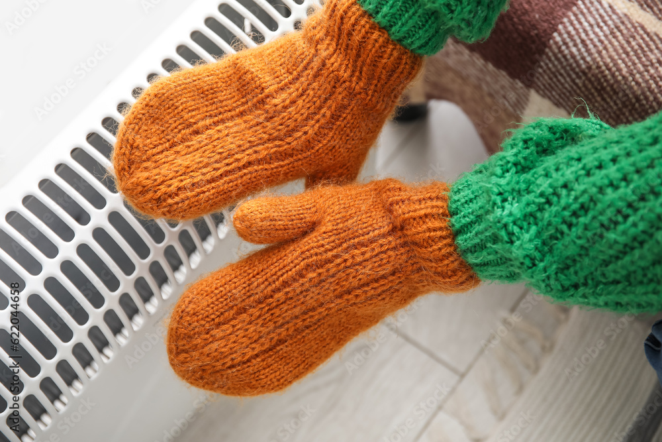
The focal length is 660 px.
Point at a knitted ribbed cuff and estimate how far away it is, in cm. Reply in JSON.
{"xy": [480, 229], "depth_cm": 45.7}
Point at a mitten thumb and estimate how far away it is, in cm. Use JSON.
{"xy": [277, 218], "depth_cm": 48.5}
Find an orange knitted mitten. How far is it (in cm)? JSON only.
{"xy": [313, 283], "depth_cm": 49.3}
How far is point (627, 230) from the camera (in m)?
0.400
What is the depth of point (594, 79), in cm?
55.7
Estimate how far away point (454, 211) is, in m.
0.477
